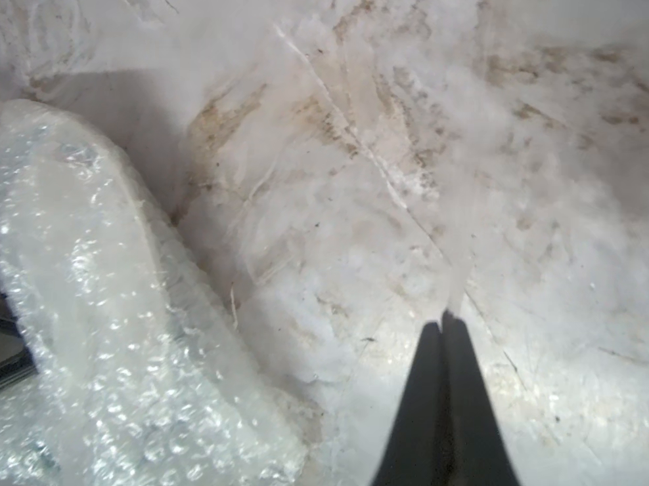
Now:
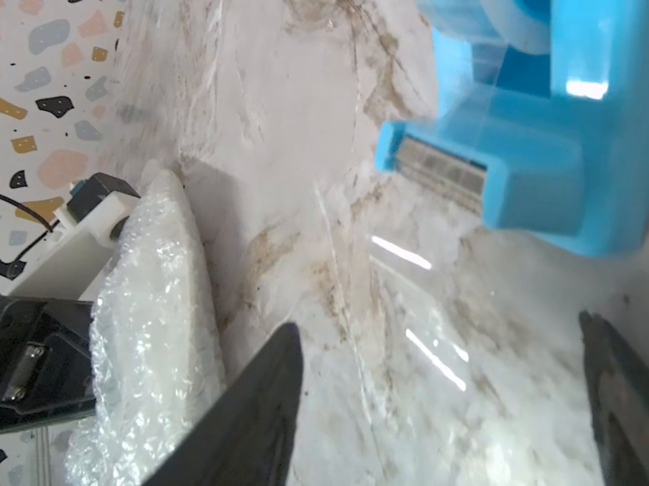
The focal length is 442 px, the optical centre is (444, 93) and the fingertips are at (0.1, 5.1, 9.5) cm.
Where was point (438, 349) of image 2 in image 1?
[472, 108]
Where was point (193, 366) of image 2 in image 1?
[162, 257]
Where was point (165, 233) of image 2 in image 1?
[70, 140]
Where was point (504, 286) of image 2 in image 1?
[534, 22]
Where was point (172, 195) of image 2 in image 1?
[52, 110]
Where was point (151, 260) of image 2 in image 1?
[56, 174]
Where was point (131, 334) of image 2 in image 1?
[56, 261]
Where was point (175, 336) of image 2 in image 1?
[129, 235]
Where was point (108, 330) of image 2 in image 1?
[25, 259]
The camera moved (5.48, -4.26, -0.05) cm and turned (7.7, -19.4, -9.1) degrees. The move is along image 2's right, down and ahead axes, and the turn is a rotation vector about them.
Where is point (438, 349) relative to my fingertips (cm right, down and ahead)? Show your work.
Match in image 1: (472, 108)
Lens distortion: small
With the camera's turn undone = (472, 108) rotated by (-7.7, 19.4, 9.1) degrees = (625, 190)
Parallax in x = 625 − 438 = 187 px
Pixels from centre = 625 − 444 = 181 px
Depth = (focal length × move right − pixels from centre × move ahead) / parallax = (442 × 5.48 − 181 × (-0.05)) / 187 = (2422.16 − (-9.05)) / 187 = 2431.21 / 187 = 13.0 cm
Right of the camera ≈ -0.2 cm
Down from the camera ≈ 7.0 cm
Offset = (right, down, depth) − fingertips = (-0.2, 7.0, 13.0) − (0.1, 5.1, 9.5) = (-0.3, 1.9, 3.5) cm
If I closed now, would that point be between the fingertips? no
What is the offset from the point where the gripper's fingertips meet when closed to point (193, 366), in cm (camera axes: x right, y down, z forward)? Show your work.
Match in image 1: (162, 257)
Lens distortion: small
With the camera's turn undone = (162, 257) rotated by (-7.7, 19.4, 9.1) degrees = (309, 266)
Parallax in x = 309 − 193 = 116 px
Pixels from centre = 309 − 444 = -135 px
Depth = (focal length × move right − pixels from centre × move ahead) / parallax = (442 × 5.48 − (-135) × (-0.05)) / 116 = (2422.16 − 6.75) / 116 = 2415.41 / 116 = 20.8 cm
Right of the camera ≈ -11.8 cm
Down from the camera ≈ 12.0 cm
Offset = (right, down, depth) − fingertips = (-11.8, 12.0, 20.8) − (0.1, 5.1, 9.5) = (-11.9, 6.9, 11.3) cm
If I closed now, would that point be between the fingertips? no
